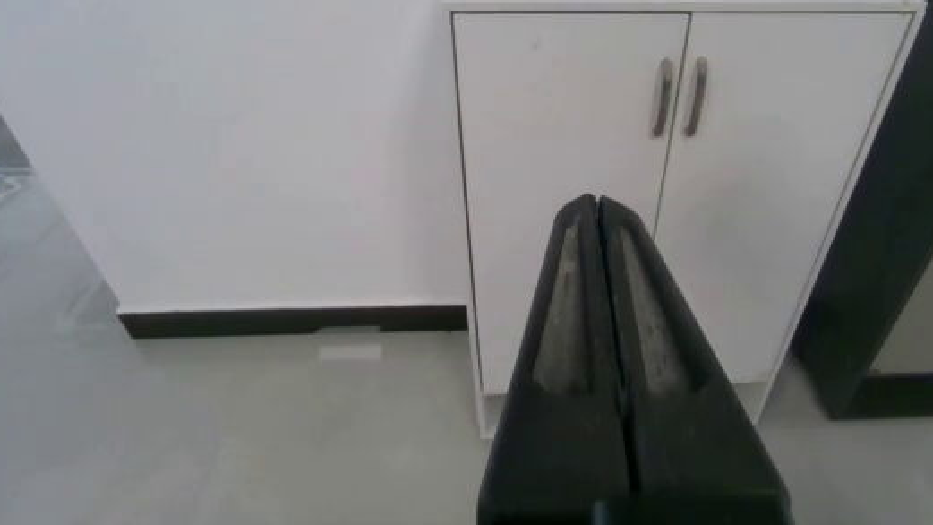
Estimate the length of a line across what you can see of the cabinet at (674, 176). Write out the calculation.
True size ≈ 42.0 cm
Edges: (465, 189), (858, 165)
Apparent size = √((858 - 465)² + (189 - 165)²) = 394 px
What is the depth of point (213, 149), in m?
0.79
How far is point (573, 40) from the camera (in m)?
0.52
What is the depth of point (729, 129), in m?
0.59
